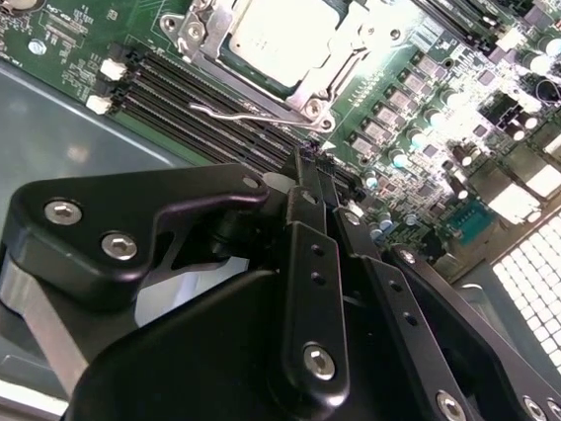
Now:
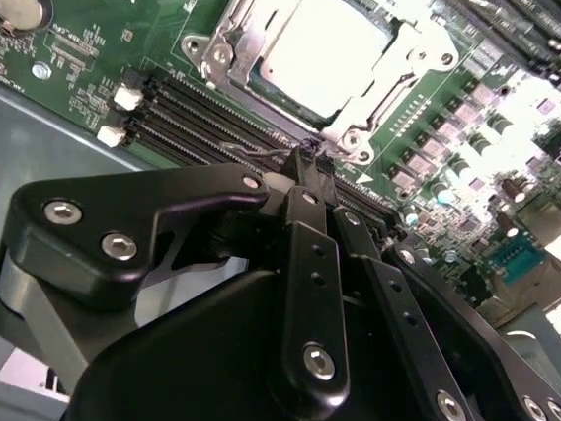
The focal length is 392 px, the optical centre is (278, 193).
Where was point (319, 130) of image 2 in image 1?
[284, 100]
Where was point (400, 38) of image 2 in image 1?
[350, 14]
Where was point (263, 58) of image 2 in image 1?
[231, 34]
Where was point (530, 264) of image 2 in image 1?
[482, 225]
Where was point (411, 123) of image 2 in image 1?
[367, 93]
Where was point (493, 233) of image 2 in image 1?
[448, 198]
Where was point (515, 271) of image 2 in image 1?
[468, 232]
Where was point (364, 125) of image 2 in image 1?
[324, 94]
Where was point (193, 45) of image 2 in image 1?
[170, 24]
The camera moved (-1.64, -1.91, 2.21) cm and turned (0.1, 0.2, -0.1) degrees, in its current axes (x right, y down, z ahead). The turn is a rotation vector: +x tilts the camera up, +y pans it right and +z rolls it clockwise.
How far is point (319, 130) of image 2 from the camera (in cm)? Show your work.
Match in image 1: (284, 100)
Lens distortion: small
Without the rotation = (284, 100) rotated by (-0.1, -0.2, 0.1) degrees = (283, 101)
Disparity in x = 283 - 319 = -36 px
Pixels from centre = 283 - 278 = 5 px
Depth = (focal length × move right - pixels from centre × move ahead) / disparity = (392 × (-1.64) - 5 × 2.21) / (-36) = (-642.88 - 11.05) / (-36) = -653.93 / (-36) = 18.2 cm
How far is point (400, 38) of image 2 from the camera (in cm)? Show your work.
Match in image 1: (350, 14)
Lens distortion: small
Without the rotation = (350, 14) rotated by (-0.1, -0.2, 0.1) degrees = (349, 15)
Disparity in x = 349 - 400 = -51 px
Pixels from centre = 349 - 278 = 71 px
Depth = (focal length × move right - pixels from centre × move ahead) / disparity = (392 × (-1.64) - 71 × 2.21) / (-51) = (-642.88 - 156.91) / (-51) = -799.79 / (-51) = 15.7 cm
